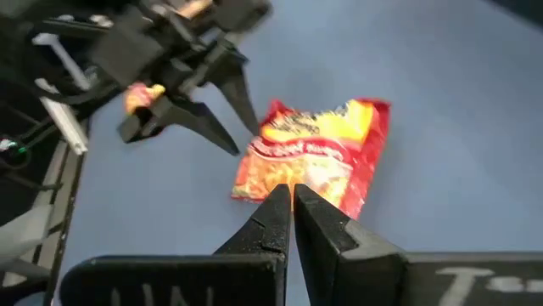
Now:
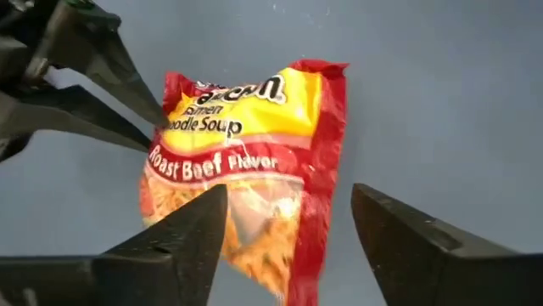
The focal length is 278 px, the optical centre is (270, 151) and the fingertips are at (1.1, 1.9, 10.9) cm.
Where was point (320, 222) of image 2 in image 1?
[358, 194]
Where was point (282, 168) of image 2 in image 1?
[341, 158]
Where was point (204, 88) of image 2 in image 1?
[294, 111]
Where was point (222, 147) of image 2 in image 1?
[304, 140]
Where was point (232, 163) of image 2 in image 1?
[309, 149]
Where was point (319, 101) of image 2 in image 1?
[370, 123]
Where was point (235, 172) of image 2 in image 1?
[311, 154]
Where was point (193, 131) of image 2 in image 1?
[286, 131]
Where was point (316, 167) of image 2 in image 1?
[362, 161]
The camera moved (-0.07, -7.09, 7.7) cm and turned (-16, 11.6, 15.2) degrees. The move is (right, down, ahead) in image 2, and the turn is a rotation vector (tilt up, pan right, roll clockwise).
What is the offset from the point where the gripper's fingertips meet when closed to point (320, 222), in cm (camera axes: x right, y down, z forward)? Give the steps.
Same point in image 1: (358, 194)
Lens distortion: small
With the camera's turn undone = (358, 194) rotated by (16, -11.6, -15.2) degrees = (297, 100)
Shift in y = 100 - 222 = -122 px
Pixels from centre = 100 - 151 = -51 px
Depth = (focal length × move down - pixels from centre × move ahead) / shift = (278 × (-7.09) - (-51) × 7.7) / (-122) = (-1971.02 - (-392.7)) / (-122) = -1578.32 / (-122) = 12.9 cm
Right of the camera = (x - centre x) × depth / focal length = (320 - 270) × 12.9 / 278 = 2.3 cm
Down from the camera = (y - centre y) × depth / focal length = (222 - 151) × 12.9 / 278 = 3.3 cm
Offset = (right, down, depth) - fingertips = (2.3, 3.3, 12.9) - (1.1, 1.9, 10.9) = (1.2, 1.4, 2.0) cm
Would the fingertips close on that exact spot? no
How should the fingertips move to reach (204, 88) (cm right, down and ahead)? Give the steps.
Same point in image 1: (294, 111)
Lens distortion: small
With the camera's turn undone = (294, 111) rotated by (16, -11.6, -15.2) degrees = (214, 29)
Shift in y = 29 - 88 = -59 px
Pixels from centre = 29 - 151 = -122 px
Depth = (focal length × move down - pixels from centre × move ahead) / shift = (278 × (-7.09) - (-122) × 7.7) / (-59) = (-1971.02 - (-939.4)) / (-59) = -1031.62 / (-59) = 17.5 cm
Right of the camera = (x - centre x) × depth / focal length = (204 - 270) × 17.5 / 278 = -4.2 cm
Down from the camera = (y - centre y) × depth / focal length = (88 - 151) × 17.5 / 278 = -4.0 cm
Offset = (right, down, depth) - fingertips = (-4.2, -4.0, 17.5) - (1.1, 1.9, 10.9) = (-5.3, -5.9, 6.6) cm
Would the fingertips close on that exact spot? no
